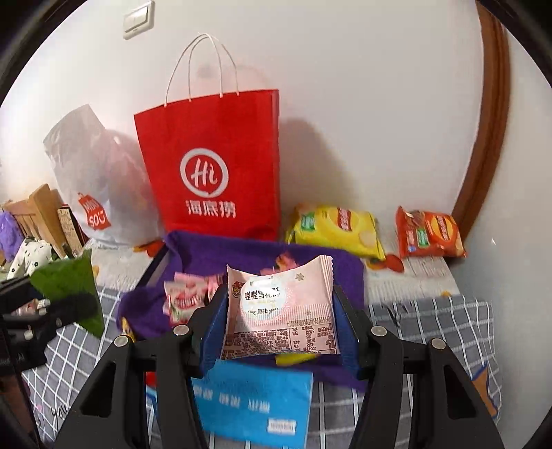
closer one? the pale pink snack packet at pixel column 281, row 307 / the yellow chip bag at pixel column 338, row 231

The pale pink snack packet.

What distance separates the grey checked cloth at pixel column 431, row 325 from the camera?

10.1 inches.

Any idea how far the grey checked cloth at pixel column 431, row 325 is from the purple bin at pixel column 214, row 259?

15.4 inches.

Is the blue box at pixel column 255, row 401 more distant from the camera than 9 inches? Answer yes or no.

No.

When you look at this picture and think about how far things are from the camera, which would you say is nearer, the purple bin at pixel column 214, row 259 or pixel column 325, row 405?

Pixel column 325, row 405.

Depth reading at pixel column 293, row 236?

14.8 inches.

